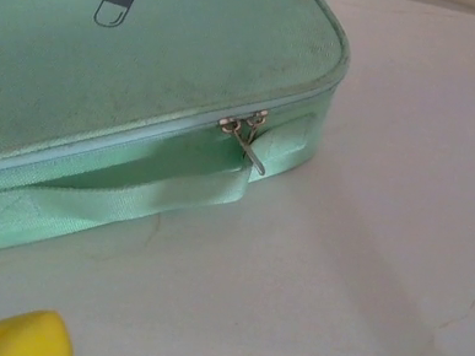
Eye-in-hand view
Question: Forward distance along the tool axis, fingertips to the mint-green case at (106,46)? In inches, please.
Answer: 7.8 inches

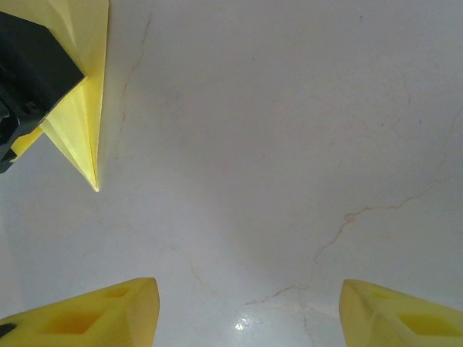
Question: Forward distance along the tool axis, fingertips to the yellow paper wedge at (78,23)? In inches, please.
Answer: 6.6 inches

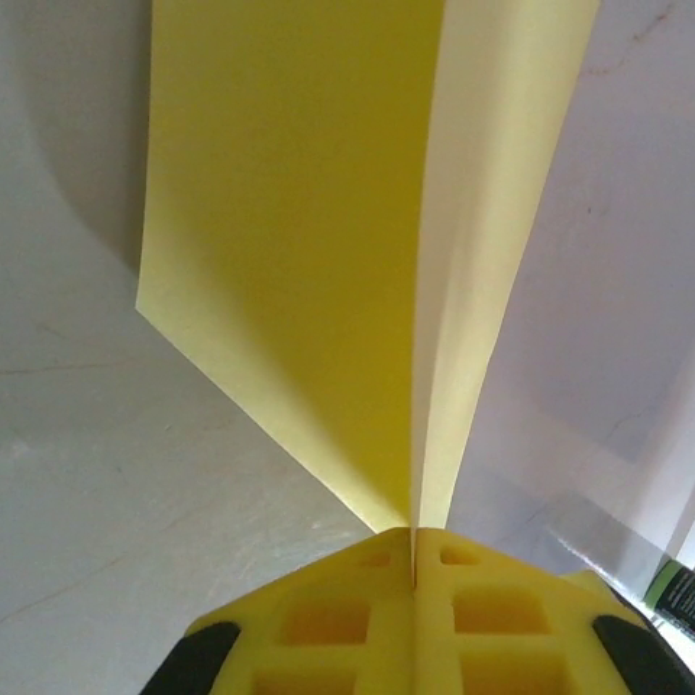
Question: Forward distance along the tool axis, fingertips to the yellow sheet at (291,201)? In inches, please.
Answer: 1.1 inches

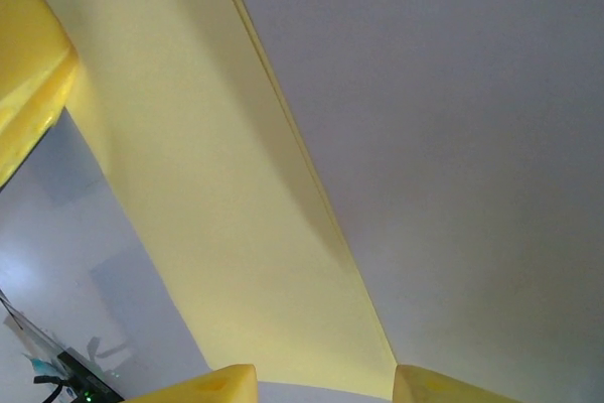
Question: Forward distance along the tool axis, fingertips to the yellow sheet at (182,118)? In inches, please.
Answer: 1.5 inches

